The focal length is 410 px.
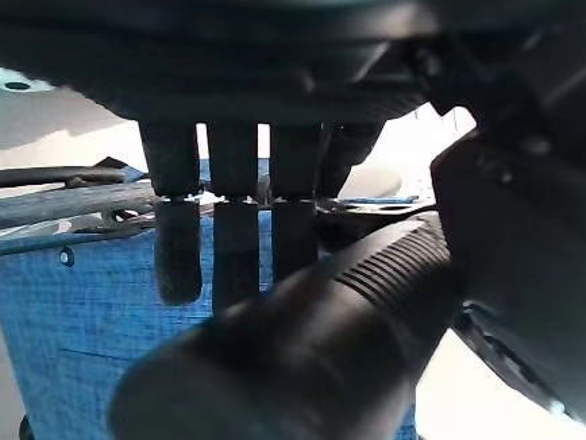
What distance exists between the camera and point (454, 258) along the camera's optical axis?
0.220 ft

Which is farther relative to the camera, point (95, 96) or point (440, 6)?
point (95, 96)

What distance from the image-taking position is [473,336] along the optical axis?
0.251 feet

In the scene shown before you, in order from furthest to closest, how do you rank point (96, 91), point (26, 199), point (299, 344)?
point (26, 199) → point (96, 91) → point (299, 344)

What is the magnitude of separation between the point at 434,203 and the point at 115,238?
0.378 ft

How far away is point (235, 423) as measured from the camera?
0.035 meters

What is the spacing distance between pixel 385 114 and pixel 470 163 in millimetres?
19

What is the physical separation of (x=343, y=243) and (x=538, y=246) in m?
0.050

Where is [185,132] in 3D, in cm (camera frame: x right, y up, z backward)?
(-3.0, 2.4, -11.5)

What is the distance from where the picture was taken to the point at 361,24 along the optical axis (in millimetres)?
55

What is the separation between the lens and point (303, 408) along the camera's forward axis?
0.118 feet

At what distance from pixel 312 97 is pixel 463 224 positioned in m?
0.030

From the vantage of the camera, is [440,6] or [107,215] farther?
[107,215]

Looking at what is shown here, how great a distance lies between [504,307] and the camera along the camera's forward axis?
2.58 inches

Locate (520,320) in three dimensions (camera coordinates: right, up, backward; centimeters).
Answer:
(3.6, -1.6, -6.5)

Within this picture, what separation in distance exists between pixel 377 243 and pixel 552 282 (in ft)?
0.087

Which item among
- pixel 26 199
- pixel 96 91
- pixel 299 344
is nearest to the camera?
pixel 299 344

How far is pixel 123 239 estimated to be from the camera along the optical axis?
0.493ft

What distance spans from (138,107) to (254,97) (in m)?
0.019

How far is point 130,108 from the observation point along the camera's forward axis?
69 mm

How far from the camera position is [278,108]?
2.69 inches

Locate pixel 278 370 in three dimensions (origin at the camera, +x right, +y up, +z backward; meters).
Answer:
(-0.001, -0.015, -0.038)

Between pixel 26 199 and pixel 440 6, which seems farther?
pixel 26 199
